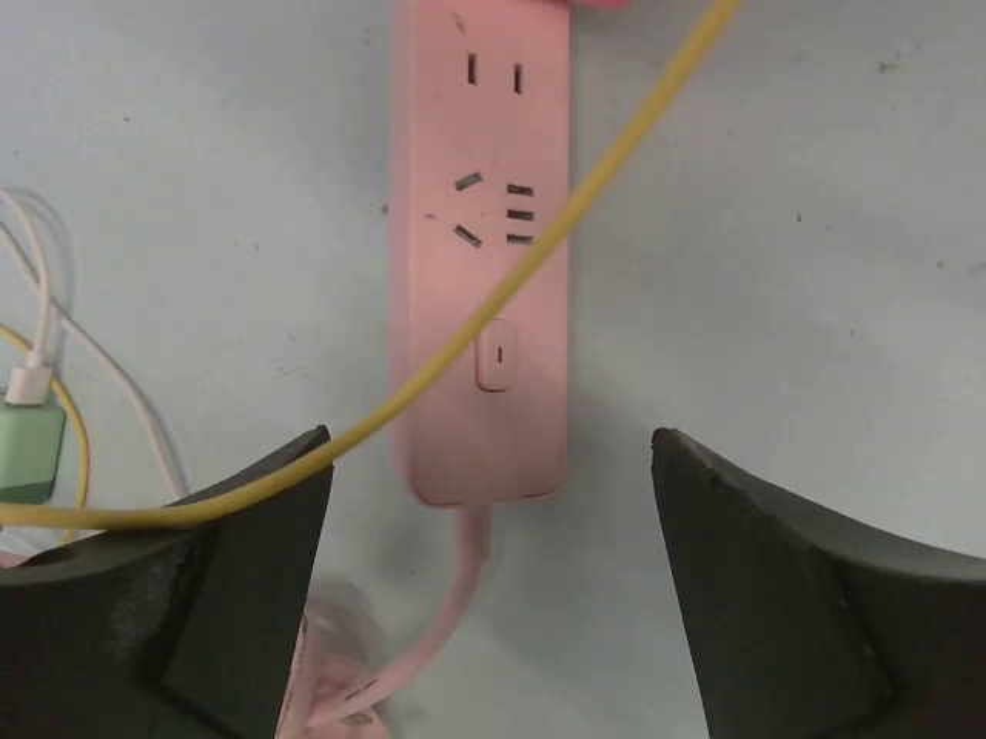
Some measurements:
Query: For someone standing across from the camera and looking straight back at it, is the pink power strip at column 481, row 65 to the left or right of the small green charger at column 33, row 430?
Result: left
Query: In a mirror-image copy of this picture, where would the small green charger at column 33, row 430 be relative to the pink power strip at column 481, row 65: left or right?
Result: right
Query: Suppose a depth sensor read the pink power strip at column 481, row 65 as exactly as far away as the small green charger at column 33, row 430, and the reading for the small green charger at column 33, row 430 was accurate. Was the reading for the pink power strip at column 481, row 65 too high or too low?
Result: too high
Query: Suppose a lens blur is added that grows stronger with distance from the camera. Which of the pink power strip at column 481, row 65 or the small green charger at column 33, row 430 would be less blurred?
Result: the pink power strip
